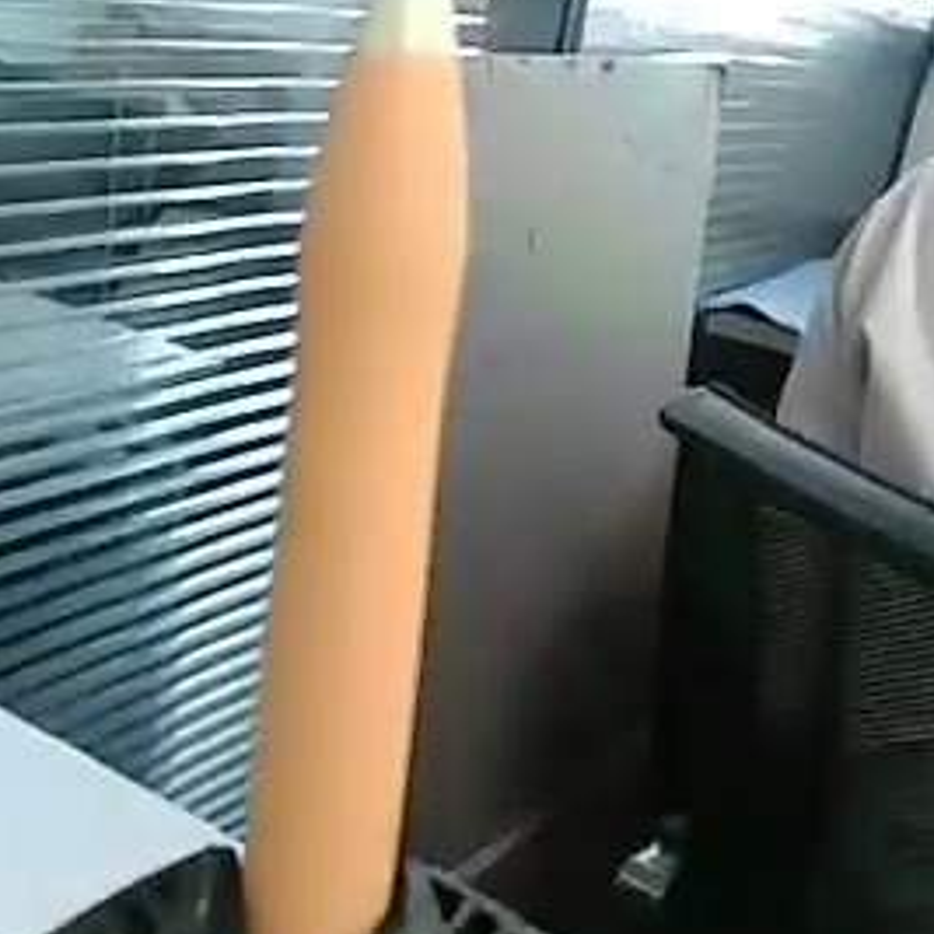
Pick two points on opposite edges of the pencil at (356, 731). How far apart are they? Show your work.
True size ≈ 1.3 cm
Edge pixels: (255, 722), (412, 737)
Size in the image = √((412 - 255)² + (737 - 722)²) = 158 px
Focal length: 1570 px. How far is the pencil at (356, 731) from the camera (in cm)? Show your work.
Distance from the camera = focal length × true size / size in the image = 1570 × 1.3 / 158 = 12.9 cm
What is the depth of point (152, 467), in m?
0.948
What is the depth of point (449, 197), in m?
0.123
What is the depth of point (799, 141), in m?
1.555
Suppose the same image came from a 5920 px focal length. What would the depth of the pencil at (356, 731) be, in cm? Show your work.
Distance from the camera = focal length × true size / size in the image = 5920 × 1.3 / 158 = 48.7 cm
